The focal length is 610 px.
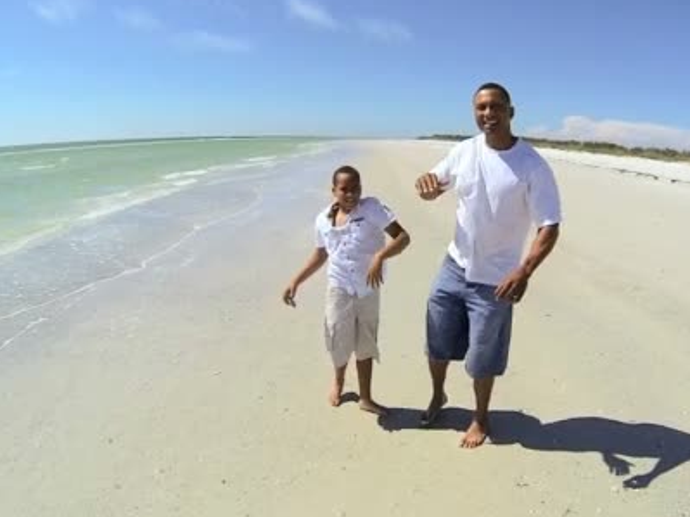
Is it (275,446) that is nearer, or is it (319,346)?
(275,446)

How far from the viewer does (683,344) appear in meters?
4.89

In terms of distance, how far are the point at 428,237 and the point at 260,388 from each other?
18.5 ft

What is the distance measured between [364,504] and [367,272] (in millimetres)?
1380

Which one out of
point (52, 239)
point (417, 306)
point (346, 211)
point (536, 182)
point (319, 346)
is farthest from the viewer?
point (52, 239)

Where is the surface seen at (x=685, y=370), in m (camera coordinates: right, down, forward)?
(2.62, 0.86, 4.44)

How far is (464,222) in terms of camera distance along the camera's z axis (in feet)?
11.2

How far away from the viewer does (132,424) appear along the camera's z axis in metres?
4.02

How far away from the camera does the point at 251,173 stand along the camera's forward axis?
2535 centimetres

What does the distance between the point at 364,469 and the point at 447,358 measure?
2.77ft

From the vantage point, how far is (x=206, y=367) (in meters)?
4.85

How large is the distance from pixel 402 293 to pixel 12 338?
3.72 m

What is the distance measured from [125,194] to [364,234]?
1561 centimetres

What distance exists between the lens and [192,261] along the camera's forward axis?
8.47m

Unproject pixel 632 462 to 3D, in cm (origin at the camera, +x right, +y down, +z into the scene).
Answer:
(164, 117, 334)

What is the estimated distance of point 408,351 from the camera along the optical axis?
5.08 metres

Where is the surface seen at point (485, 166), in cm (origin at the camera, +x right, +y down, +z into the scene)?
(77, -51, 329)

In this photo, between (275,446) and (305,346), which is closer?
(275,446)

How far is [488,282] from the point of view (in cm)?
335

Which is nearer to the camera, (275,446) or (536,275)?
(275,446)

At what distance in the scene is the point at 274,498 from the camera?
3171 mm

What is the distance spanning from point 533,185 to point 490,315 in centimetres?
77

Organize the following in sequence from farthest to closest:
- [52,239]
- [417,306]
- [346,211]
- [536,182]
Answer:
1. [52,239]
2. [417,306]
3. [346,211]
4. [536,182]
